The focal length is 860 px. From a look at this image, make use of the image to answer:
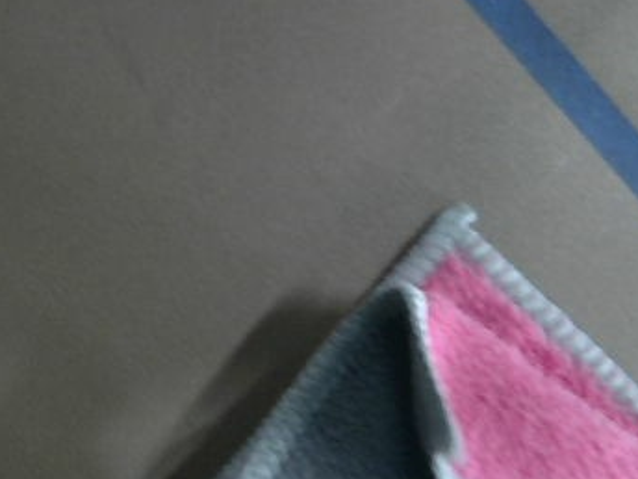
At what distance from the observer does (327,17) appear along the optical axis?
18.0 centimetres

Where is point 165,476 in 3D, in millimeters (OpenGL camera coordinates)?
(-31, -48, -173)

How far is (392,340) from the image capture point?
0.181 meters

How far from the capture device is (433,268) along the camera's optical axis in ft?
0.611

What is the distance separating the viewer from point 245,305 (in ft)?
0.582

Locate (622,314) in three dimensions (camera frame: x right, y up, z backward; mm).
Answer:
(68, -17, -200)

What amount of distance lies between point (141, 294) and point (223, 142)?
3.5 cm

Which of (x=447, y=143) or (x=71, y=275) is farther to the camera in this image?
(x=447, y=143)

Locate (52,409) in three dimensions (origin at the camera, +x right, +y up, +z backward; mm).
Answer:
(-53, -34, -167)

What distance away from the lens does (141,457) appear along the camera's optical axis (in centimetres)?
17.2

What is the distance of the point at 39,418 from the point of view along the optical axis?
0.166 metres

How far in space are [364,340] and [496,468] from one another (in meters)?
0.040

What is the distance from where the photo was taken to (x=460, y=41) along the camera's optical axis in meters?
0.188

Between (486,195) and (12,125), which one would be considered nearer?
(12,125)

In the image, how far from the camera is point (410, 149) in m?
0.186

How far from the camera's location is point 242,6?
6.90 inches

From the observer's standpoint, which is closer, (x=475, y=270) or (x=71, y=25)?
(x=71, y=25)

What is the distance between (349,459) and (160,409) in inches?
1.59

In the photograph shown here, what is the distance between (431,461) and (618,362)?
0.166 ft

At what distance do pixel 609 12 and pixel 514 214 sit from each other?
50mm

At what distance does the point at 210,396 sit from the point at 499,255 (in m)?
0.069
